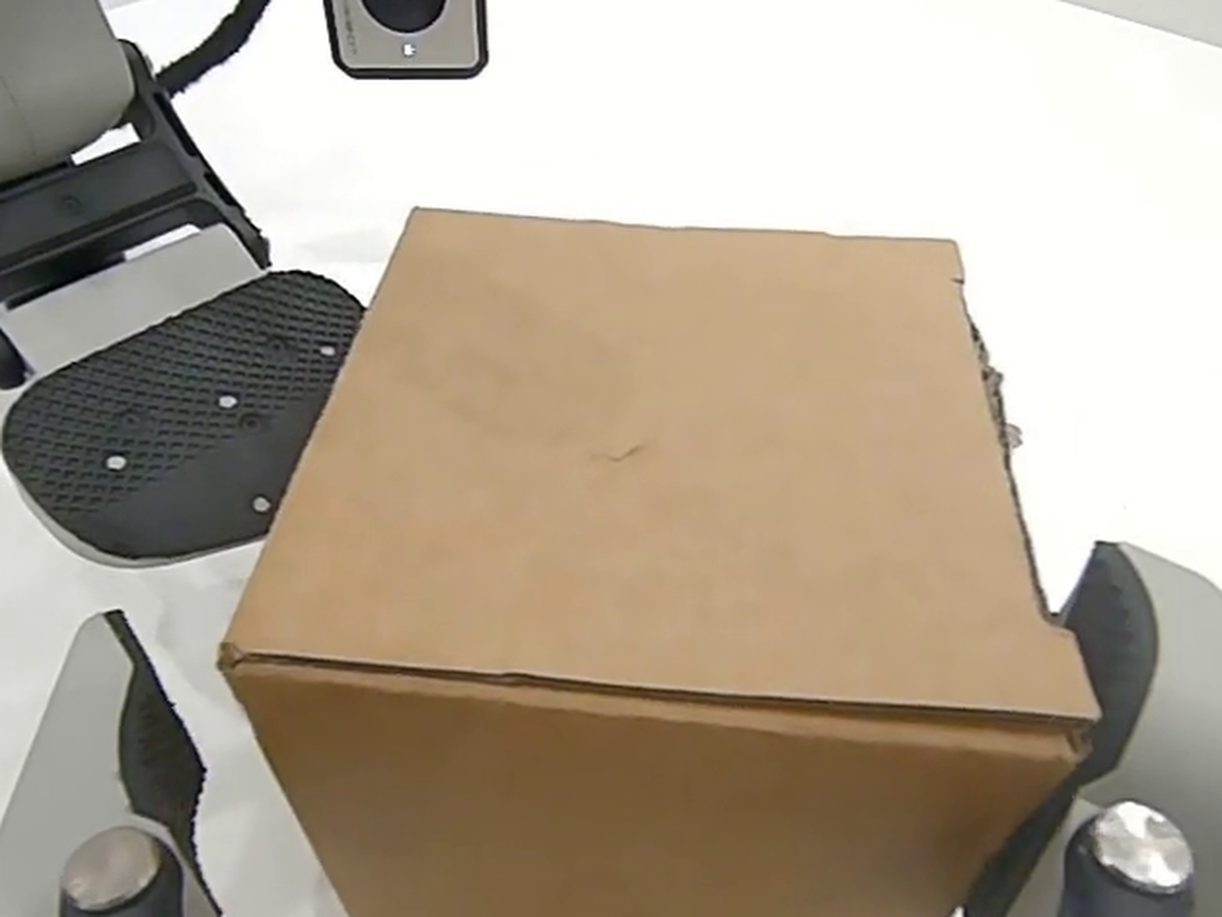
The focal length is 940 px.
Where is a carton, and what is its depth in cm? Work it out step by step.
Location: (650, 544)
Edge pixels: (246, 588), (1069, 640)
Size in the image = √((1069 − 246)² + (640 − 588)²) = 825 px
Actual size ≈ 8.0 cm
Depth = focal length × actual size ÷ size in the image = 940 × 8.0 ÷ 825 = 9.1 cm
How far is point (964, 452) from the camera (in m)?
0.105
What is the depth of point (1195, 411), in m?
0.255
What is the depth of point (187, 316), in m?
0.146
